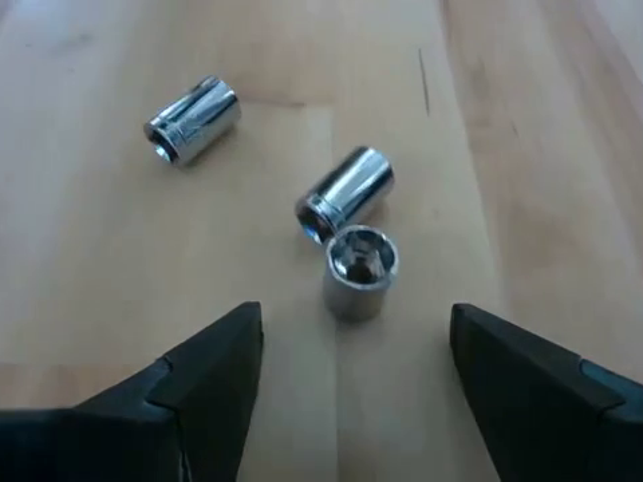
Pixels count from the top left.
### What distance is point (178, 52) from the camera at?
16.5 centimetres

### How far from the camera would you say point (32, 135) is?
14.1 centimetres

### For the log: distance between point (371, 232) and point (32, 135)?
11.8 centimetres

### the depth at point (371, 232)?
10.7 centimetres

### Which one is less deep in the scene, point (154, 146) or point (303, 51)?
point (154, 146)

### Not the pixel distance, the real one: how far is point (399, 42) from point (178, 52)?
8.7 centimetres

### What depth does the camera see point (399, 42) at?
17.4 centimetres

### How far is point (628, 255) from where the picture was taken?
12.9 centimetres

